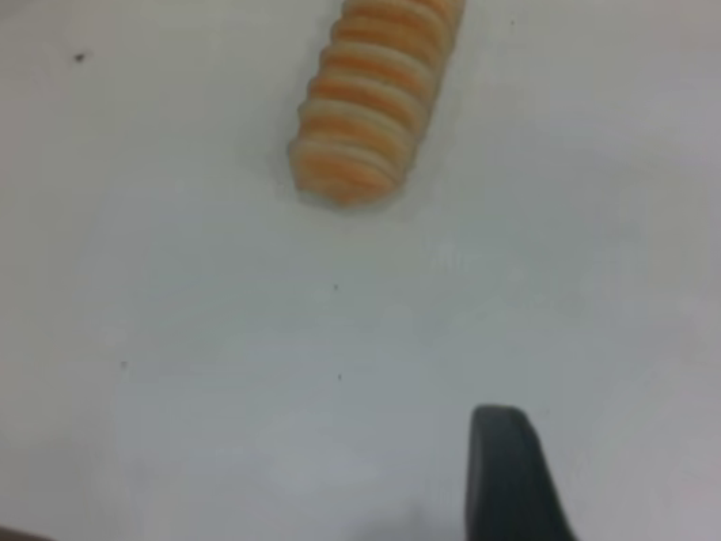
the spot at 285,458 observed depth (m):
0.392
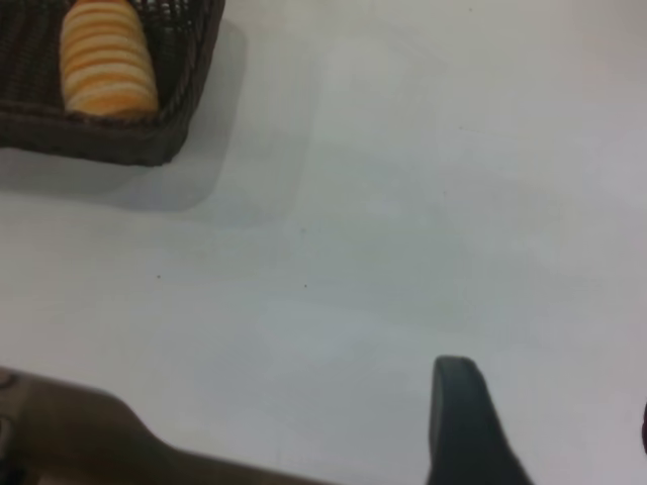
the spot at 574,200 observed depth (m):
0.487
